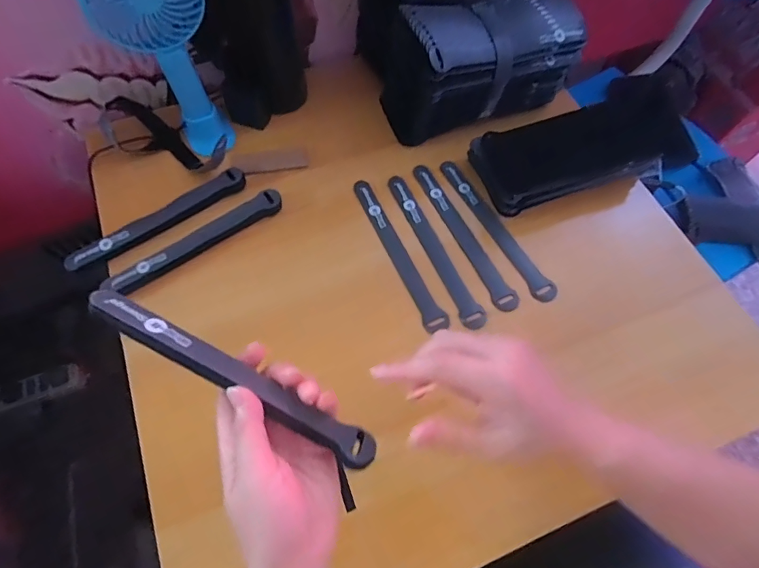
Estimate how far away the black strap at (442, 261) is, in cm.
46.5
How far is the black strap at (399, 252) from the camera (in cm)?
46.5
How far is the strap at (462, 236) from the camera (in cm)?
47.3
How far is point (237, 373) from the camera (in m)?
0.274
